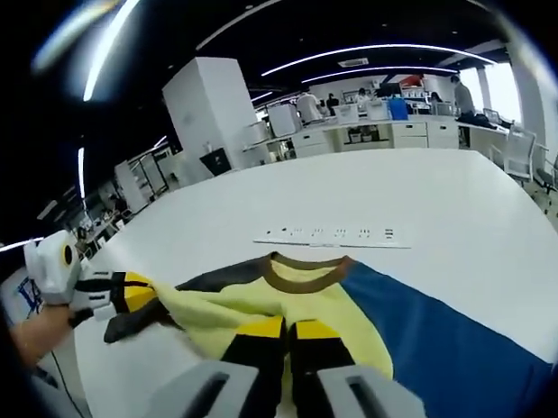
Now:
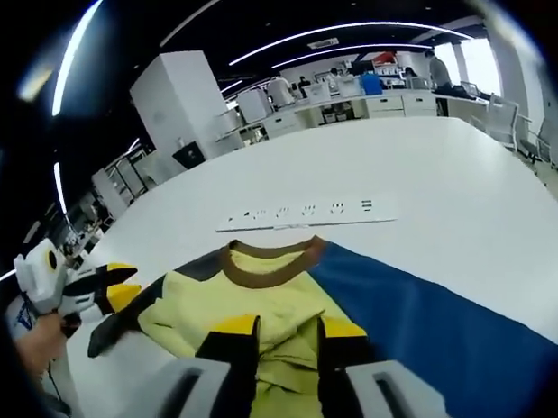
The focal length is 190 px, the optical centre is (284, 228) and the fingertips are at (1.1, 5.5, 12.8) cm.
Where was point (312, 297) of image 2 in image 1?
[341, 305]
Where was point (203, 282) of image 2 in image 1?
[243, 284]
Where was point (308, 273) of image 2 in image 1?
[340, 284]
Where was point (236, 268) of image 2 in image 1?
[276, 275]
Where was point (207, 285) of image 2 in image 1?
[248, 287]
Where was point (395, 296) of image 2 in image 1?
[404, 308]
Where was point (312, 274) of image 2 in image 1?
[343, 286]
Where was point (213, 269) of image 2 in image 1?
[253, 275]
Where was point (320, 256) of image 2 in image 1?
[349, 272]
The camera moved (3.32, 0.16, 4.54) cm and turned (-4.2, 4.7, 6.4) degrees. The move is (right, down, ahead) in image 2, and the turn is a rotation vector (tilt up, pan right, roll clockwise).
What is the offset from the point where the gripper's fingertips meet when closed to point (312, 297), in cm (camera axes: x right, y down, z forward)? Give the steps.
Match in image 1: (341, 305)
Lens distortion: too large to triangulate
Depth by eye ≈ 16.7 cm
Right of the camera ≈ 2.6 cm
Down from the camera ≈ 6.5 cm
From the fingertips = (right, down, depth) - fingertips = (2.6, 6.5, 16.7) - (1.1, 5.5, 12.8) = (1.5, 1.0, 3.9) cm
If I closed now, would that point be between the fingertips? no
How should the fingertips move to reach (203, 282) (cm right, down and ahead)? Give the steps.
Match in image 1: (243, 284)
Lens distortion: too large to triangulate
Depth by eye ≈ 23.1 cm
Right of the camera ≈ -10.8 cm
Down from the camera ≈ 7.3 cm
From the fingertips = (right, down, depth) - fingertips = (-10.8, 7.3, 23.1) - (1.1, 5.5, 12.8) = (-11.9, 1.8, 10.3) cm
If I closed now, would that point be between the fingertips? no
